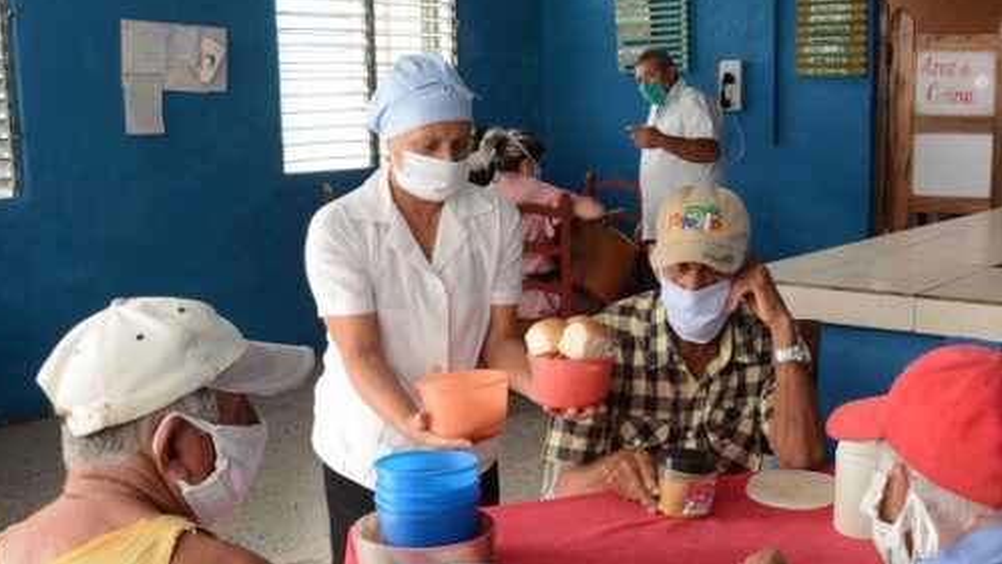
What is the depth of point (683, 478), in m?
2.10
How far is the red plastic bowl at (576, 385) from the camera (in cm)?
224.8
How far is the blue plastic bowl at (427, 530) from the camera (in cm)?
181.6
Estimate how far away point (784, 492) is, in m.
2.23
